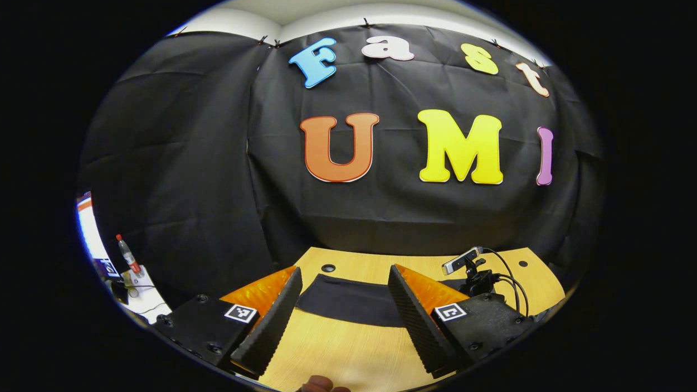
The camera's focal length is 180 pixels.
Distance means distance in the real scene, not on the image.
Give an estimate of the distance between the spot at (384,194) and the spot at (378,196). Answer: Approximately 2.3 centimeters.
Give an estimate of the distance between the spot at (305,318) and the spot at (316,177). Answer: Approximately 58.6 centimeters.
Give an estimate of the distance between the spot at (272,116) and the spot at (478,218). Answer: Approximately 99.1 centimeters.
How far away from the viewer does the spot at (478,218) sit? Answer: Approximately 55.3 centimeters.
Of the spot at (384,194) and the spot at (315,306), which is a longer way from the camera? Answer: The spot at (384,194).
